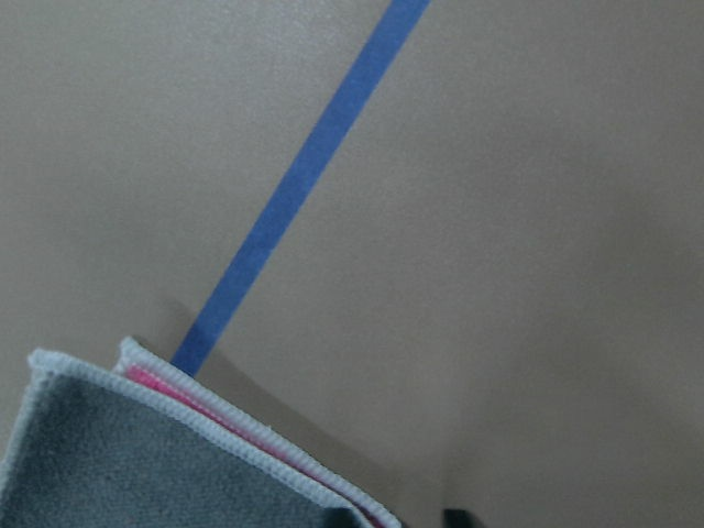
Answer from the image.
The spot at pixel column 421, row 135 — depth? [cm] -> Roughly 15.4 cm
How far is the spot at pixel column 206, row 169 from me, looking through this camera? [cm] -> Roughly 16.9 cm
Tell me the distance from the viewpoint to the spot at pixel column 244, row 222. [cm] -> Roughly 16.7 cm
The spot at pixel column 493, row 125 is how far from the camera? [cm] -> Roughly 14.9 cm
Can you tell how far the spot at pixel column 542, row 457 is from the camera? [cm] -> Roughly 14.9 cm
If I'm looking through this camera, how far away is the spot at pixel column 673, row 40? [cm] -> Roughly 13.8 cm
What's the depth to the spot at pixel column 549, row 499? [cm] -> Roughly 14.9 cm
